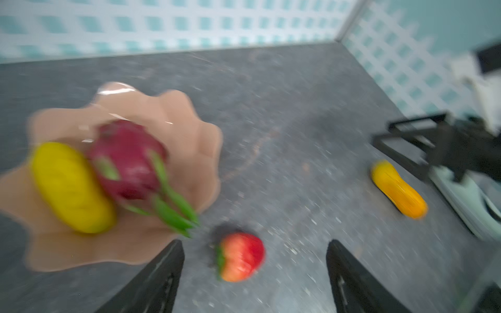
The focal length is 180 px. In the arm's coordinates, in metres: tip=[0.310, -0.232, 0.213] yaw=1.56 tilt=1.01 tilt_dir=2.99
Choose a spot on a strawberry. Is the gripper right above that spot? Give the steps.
Strawberry: pixel (240, 249)
Where the gripper would land: (223, 258)
Offset right in the picture ≈ 0.023 m
Offset up in the picture ≈ 0.010 m
Picture right, in the arm's axes = (cos(yaw), sin(yaw)) = (cos(1.56), sin(1.56)) = (0.011, 1.000)
Picture up, in the arm's axes = (-sin(yaw), cos(yaw)) = (-1.000, 0.011)
Move = offset right * picture right + offset up * picture up = 0.023 * (0.011, 1.000) + 0.010 * (-1.000, 0.011) = (-0.010, 0.023) m
New position = tip + move = (0.310, -0.232) + (-0.010, 0.023) = (0.300, -0.209) m
Length of the move = sqrt((-0.010)^2 + 0.023^2) = 0.025 m
Lined up (within 0.02 m)? 0.025 >= 0.02, so no
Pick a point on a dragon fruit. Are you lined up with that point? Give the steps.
Dragon fruit: pixel (127, 157)
Where the gripper would land: (223, 258)
Offset right in the picture ≈ -0.128 m
Offset up in the picture ≈ 0.100 m
Picture right, in the arm's axes = (cos(yaw), sin(yaw)) = (cos(1.56), sin(1.56)) = (0.011, 1.000)
Picture up, in the arm's axes = (-sin(yaw), cos(yaw)) = (-1.000, 0.011)
Move = offset right * picture right + offset up * picture up = -0.128 * (0.011, 1.000) + 0.100 * (-1.000, 0.011) = (-0.101, -0.127) m
New position = tip + move = (0.310, -0.232) + (-0.101, -0.127) = (0.209, -0.359) m
Length of the move = sqrt((-0.101)^2 + (-0.127)^2) = 0.162 m
Lined up (within 0.02 m)? 0.162 >= 0.02, so no
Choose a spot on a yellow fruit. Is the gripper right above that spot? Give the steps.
Yellow fruit: pixel (407, 200)
Where the gripper would land: (223, 258)
Offset right in the picture ≈ 0.372 m
Offset up in the picture ≈ 0.096 m
Picture right, in the arm's axes = (cos(yaw), sin(yaw)) = (cos(1.56), sin(1.56)) = (0.011, 1.000)
Picture up, in the arm's axes = (-sin(yaw), cos(yaw)) = (-1.000, 0.011)
Move = offset right * picture right + offset up * picture up = 0.372 * (0.011, 1.000) + 0.096 * (-1.000, 0.011) = (-0.092, 0.373) m
New position = tip + move = (0.310, -0.232) + (-0.092, 0.373) = (0.218, 0.141) m
Length of the move = sqrt((-0.092)^2 + 0.373^2) = 0.384 m
Lined up (within 0.02 m)? 0.384 >= 0.02, so no
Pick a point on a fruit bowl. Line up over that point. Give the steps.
Fruit bowl: pixel (60, 248)
Where the gripper would land: (223, 258)
Offset right in the picture ≈ -0.176 m
Offset up in the picture ≈ 0.009 m
Picture right, in the arm's axes = (cos(yaw), sin(yaw)) = (cos(1.56), sin(1.56)) = (0.011, 1.000)
Picture up, in the arm's axes = (-sin(yaw), cos(yaw)) = (-1.000, 0.011)
Move = offset right * picture right + offset up * picture up = -0.176 * (0.011, 1.000) + 0.009 * (-1.000, 0.011) = (-0.011, -0.176) m
New position = tip + move = (0.310, -0.232) + (-0.011, -0.176) = (0.299, -0.408) m
Length of the move = sqrt((-0.011)^2 + (-0.176)^2) = 0.176 m
Lined up already (within 0.02 m)? 0.176 >= 0.02, so no
